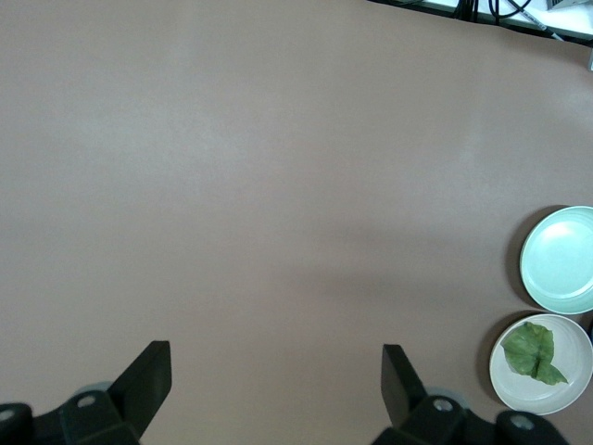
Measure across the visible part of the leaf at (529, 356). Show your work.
Actual span ≈ 8.1 cm
Endpoints: (508, 363), (553, 350)
Apparent span = √((553 − 508)² + (363 − 350)²) = 47 px
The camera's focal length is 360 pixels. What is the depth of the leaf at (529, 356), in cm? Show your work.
Depth = focal length × actual span ÷ apparent span = 360 × 8.1 ÷ 47 = 62.0 cm
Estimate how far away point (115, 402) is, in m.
0.112
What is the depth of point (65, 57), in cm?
58.5
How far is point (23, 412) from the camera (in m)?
0.099
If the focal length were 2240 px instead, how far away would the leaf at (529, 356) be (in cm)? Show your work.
Depth = focal length × actual span ÷ apparent span = 2240 × 8.1 ÷ 47 = 386.0 cm
